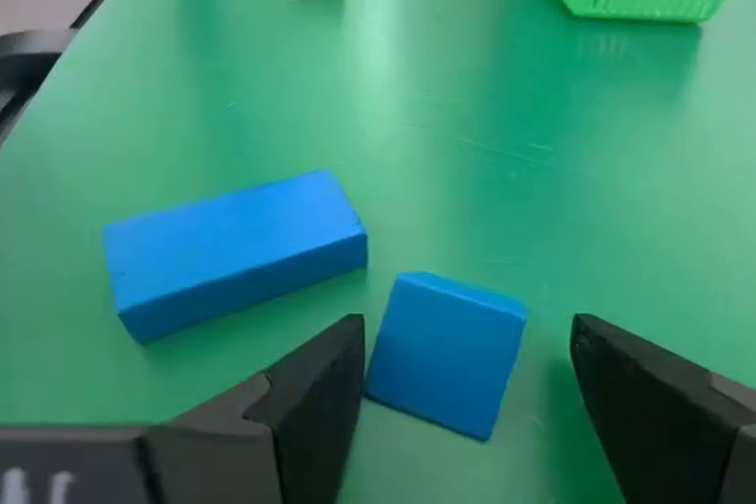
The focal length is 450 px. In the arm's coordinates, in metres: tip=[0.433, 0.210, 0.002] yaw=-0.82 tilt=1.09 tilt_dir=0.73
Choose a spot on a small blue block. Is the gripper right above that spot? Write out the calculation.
Small blue block: at (447, 349)
Spot straight below the gripper: (465, 330)
Gap right in the picture ~ -0.005 m
Gap up in the picture ~ -0.007 m
Picture right, in the arm's axes = (cos(yaw), sin(yaw)) = (cos(-0.82), sin(-0.82)) = (0.682, -0.731)
Picture up, in the arm's axes = (-sin(yaw), cos(yaw)) = (0.731, 0.682)
Move = gap right * picture right + gap up * picture up = -0.005 * (0.682, -0.731) + (-0.007) * (0.731, 0.682) = (-0.009, -0.001) m
Target = tip + move = (0.433, 0.210) + (-0.009, -0.001) = (0.424, 0.209) m
Distance to move = sqrt((-0.009)**2 + (-0.001)**2) = 0.009 m
Lined up (within 0.02 m)? 0.009 < 0.02, so yes
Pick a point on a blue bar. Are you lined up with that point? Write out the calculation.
Blue bar: at (233, 252)
Spot straight below the gripper: (465, 330)
Gap right in the picture ~ -0.056 m
Gap up in the picture ~ 0.011 m
Picture right, in the arm's axes = (cos(yaw), sin(yaw)) = (cos(-0.82), sin(-0.82)) = (0.682, -0.731)
Picture up, in the arm's axes = (-sin(yaw), cos(yaw)) = (0.731, 0.682)
Move = gap right * picture right + gap up * picture up = -0.056 * (0.682, -0.731) + 0.011 * (0.731, 0.682) = (-0.030, 0.048) m
Target = tip + move = (0.433, 0.210) + (-0.030, 0.048) = (0.403, 0.258) m
Distance to move = sqrt((-0.030)**2 + 0.048**2) = 0.057 m
Lined up (within 0.02 m)? 0.057 >= 0.02, so no
